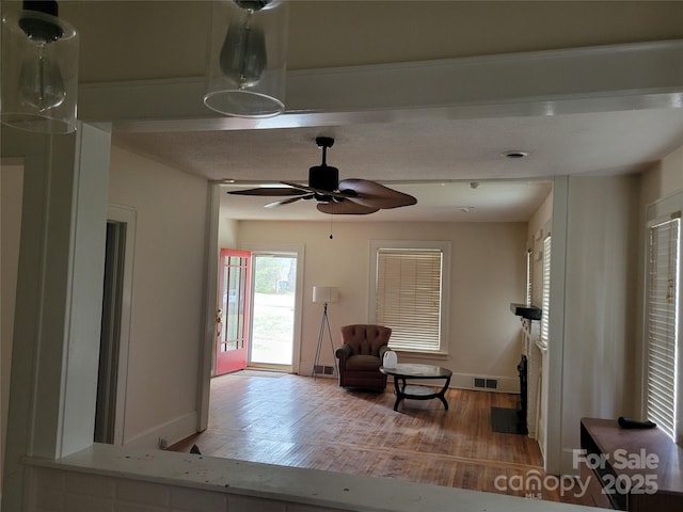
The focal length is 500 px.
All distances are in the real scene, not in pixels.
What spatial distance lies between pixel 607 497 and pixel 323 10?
259 centimetres

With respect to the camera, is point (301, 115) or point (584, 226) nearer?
point (301, 115)

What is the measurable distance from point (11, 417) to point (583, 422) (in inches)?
119

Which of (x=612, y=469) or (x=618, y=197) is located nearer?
(x=612, y=469)

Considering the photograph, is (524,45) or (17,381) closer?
(524,45)

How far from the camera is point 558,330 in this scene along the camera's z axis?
4094 mm

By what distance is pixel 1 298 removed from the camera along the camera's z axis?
10.7ft

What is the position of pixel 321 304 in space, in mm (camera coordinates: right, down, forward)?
(-328, 806, 8367)

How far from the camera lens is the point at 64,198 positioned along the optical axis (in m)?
1.55

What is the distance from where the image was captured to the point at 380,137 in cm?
321

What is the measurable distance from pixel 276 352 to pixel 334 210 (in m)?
5.47

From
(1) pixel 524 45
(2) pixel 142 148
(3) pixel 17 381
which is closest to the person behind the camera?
(1) pixel 524 45

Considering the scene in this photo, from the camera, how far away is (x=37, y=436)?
1.51 meters

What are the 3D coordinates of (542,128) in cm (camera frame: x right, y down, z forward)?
(116, -74, 292)

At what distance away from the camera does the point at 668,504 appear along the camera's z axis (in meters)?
2.06

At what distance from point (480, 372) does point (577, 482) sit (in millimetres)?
3506

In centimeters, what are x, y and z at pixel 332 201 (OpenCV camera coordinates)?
(-6, -38, 347)

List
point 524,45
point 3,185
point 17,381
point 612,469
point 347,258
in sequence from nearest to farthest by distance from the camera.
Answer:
point 524,45 → point 17,381 → point 612,469 → point 3,185 → point 347,258

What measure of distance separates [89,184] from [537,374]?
4819mm

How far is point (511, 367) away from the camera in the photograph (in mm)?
7465

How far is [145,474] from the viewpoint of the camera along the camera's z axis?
1360mm

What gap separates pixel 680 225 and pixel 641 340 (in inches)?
47.4

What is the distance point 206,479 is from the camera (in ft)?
4.35
